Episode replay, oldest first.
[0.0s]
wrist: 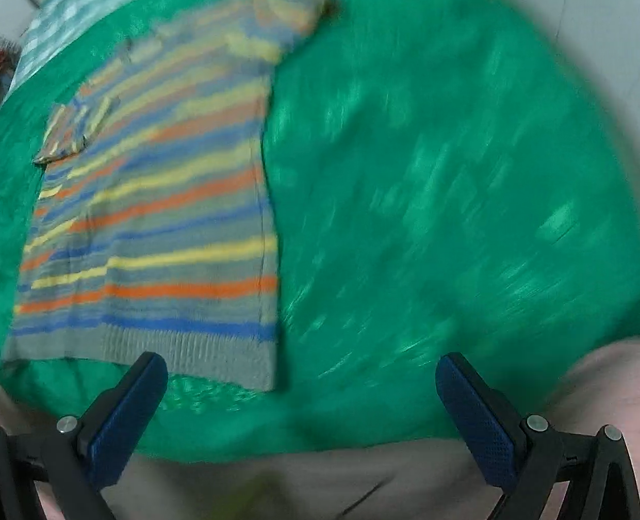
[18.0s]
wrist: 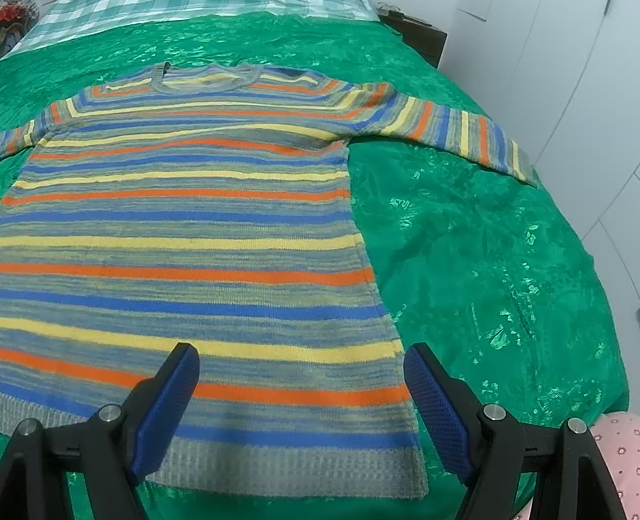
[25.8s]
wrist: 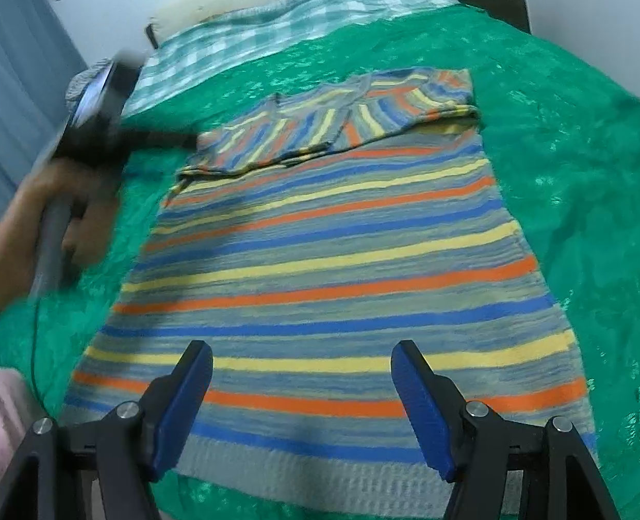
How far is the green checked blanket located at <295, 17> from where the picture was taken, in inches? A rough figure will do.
around 45 in
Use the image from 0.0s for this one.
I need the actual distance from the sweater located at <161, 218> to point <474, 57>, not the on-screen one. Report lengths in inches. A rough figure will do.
around 12 in
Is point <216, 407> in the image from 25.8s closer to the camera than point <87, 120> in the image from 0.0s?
yes
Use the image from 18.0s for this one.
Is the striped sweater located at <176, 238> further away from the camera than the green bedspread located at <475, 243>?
no
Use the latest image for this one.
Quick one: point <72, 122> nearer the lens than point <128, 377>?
yes
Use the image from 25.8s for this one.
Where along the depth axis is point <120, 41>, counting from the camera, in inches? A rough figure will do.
around 61 in
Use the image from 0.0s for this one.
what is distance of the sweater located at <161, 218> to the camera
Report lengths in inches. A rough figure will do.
around 9 in
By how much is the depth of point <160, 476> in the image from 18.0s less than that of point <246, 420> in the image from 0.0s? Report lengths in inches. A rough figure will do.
2 in
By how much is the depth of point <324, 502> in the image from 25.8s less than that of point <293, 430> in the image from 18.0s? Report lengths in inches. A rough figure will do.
1 in
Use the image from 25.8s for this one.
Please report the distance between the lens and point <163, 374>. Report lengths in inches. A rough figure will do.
around 8 in
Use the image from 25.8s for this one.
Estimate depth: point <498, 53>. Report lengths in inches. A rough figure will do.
around 14 in
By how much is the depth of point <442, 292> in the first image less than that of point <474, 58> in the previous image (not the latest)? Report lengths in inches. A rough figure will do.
47 in
